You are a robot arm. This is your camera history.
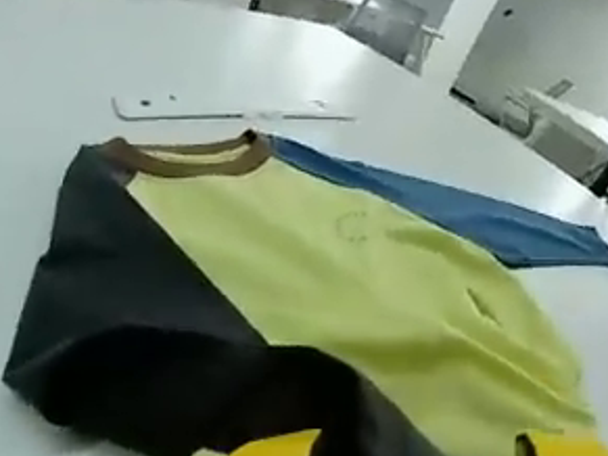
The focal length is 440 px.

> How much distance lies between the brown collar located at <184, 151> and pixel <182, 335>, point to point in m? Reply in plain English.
0.208 m or so.
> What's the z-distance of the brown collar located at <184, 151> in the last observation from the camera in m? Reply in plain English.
Depth: 0.338 m.
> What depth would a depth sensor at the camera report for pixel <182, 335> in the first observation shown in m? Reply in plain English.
About 0.162 m.
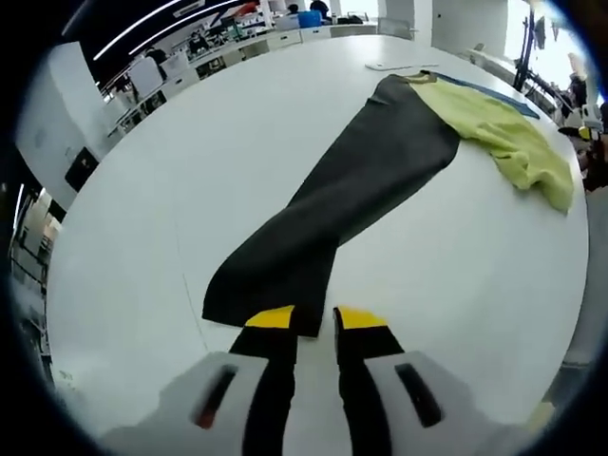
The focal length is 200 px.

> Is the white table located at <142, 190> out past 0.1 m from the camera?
Yes.
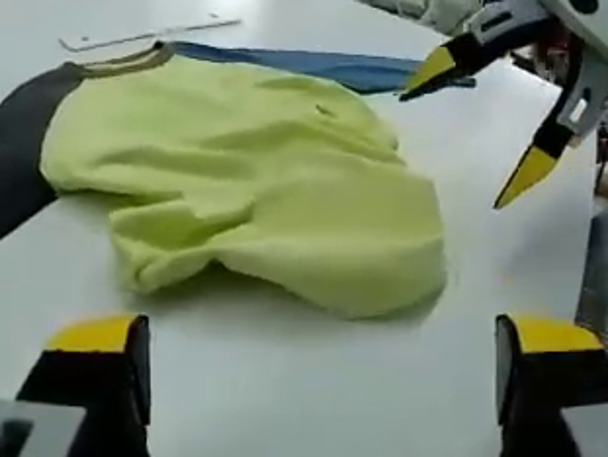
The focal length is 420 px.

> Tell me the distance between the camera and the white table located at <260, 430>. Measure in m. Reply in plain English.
About 0.167 m from the camera.
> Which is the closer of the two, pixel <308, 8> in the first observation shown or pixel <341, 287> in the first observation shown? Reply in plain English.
Pixel <341, 287> in the first observation shown, by the look of it.
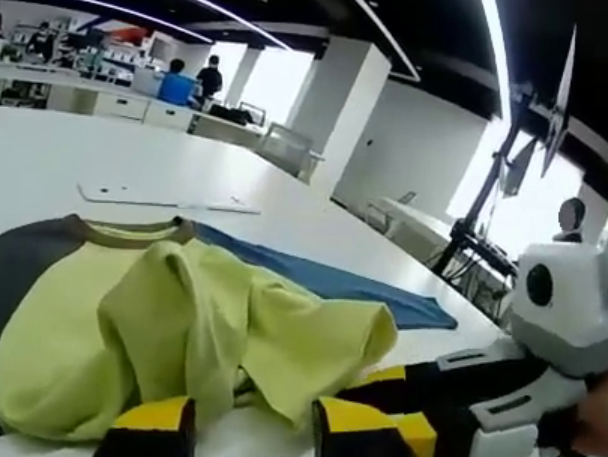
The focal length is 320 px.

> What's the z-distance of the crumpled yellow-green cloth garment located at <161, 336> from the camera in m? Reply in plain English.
It's roughly 0.110 m from the lens.
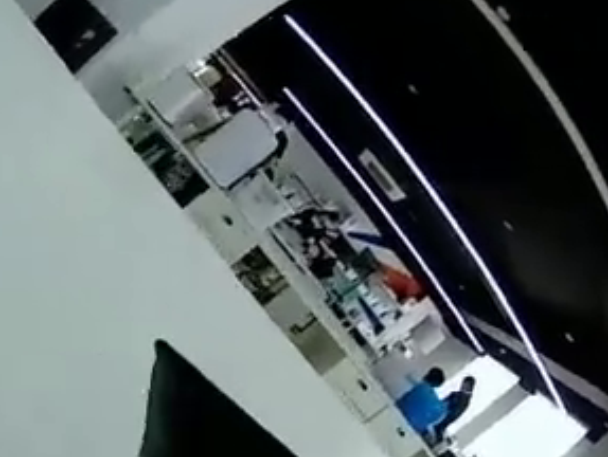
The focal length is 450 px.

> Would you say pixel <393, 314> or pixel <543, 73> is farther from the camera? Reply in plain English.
The more distant is pixel <393, 314>.
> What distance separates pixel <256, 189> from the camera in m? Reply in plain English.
Somewhere near 2.282 m.
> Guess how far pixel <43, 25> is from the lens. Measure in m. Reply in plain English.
About 1.783 m.
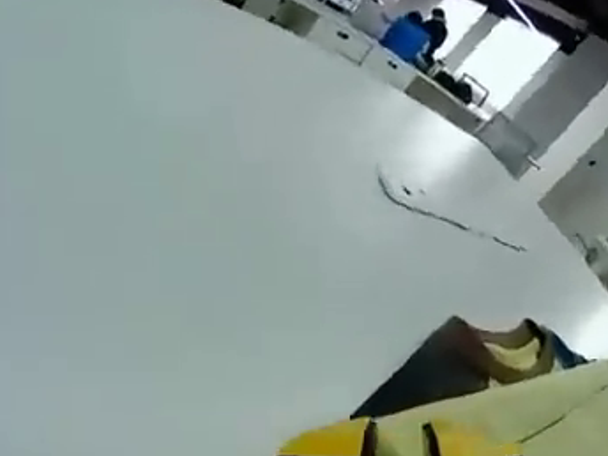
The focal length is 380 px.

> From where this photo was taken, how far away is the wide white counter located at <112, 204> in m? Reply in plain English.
Roughly 0.185 m.
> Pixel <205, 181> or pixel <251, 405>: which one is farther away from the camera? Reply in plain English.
Farther: pixel <205, 181>
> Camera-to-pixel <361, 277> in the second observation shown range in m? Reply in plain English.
Approximately 0.130 m.
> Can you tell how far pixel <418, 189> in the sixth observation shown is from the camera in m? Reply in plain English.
Roughly 0.433 m.
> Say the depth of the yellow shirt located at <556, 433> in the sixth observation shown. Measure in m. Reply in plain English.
Approximately 0.191 m.
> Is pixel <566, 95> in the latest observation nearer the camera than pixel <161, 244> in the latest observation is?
No.
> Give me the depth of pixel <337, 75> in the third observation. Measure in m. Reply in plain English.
Its depth is about 0.475 m.
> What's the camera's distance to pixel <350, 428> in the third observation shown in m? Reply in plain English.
The depth is 0.174 m.
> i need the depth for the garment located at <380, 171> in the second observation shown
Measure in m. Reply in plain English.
About 0.173 m.
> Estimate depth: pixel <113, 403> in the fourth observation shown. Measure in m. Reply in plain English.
It's 0.104 m away.
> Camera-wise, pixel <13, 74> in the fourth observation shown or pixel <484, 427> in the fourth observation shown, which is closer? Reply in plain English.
Pixel <484, 427> in the fourth observation shown is closer.
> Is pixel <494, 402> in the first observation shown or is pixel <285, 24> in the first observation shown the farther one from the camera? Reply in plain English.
Pixel <285, 24> in the first observation shown, it's more distant.
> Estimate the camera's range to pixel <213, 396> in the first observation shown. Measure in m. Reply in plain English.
About 0.153 m from the camera.
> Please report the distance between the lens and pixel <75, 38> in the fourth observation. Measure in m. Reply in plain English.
The depth is 3.616 m.
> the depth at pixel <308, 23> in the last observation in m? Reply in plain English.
Somewhere near 2.002 m.
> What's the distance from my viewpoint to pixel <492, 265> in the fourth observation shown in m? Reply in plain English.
Roughly 0.869 m.
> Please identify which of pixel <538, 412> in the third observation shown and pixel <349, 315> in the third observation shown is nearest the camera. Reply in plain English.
Should be pixel <538, 412> in the third observation shown.
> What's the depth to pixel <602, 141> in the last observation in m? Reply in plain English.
Depth: 3.768 m.
